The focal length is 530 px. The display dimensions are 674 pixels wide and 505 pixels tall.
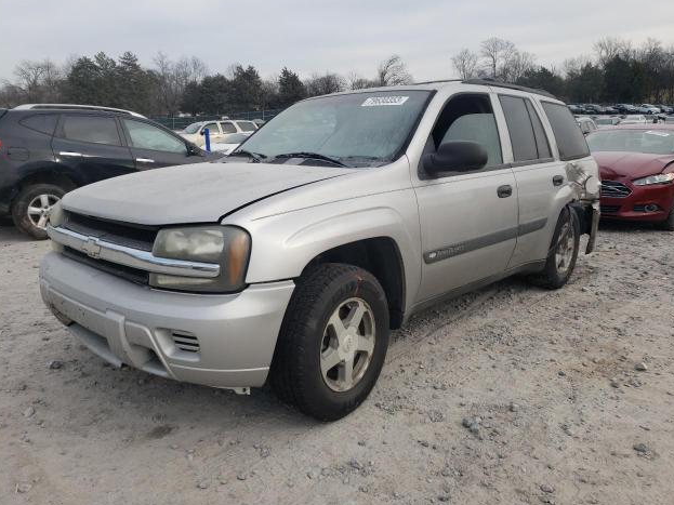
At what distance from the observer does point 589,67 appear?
75429mm

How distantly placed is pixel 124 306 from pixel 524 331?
110 inches

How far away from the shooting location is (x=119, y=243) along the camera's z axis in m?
2.48

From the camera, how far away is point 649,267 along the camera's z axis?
558cm

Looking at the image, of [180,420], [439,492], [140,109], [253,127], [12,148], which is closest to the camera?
[439,492]

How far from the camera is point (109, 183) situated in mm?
3071

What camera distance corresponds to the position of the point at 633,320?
407cm

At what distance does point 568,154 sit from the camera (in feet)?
15.3

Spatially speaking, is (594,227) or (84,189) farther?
(594,227)

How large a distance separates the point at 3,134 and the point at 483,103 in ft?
18.6

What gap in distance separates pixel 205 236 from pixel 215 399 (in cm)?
112

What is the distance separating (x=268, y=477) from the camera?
2300 millimetres

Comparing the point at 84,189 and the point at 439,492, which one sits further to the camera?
the point at 84,189

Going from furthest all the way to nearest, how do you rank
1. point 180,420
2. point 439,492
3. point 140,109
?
point 140,109 > point 180,420 > point 439,492

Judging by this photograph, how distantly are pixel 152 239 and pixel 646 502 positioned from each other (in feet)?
7.78

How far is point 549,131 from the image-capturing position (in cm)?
445

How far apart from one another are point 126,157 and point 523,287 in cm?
536

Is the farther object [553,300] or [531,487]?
[553,300]

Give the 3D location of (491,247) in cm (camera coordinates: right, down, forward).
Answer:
(105, -4, 358)

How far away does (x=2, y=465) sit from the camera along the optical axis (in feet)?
7.80

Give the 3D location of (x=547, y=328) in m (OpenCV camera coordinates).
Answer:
(1.58, 0.57, 3.94)

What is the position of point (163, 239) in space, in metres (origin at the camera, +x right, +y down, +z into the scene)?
(-0.75, -0.06, 2.29)

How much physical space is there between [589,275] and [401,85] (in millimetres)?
3019
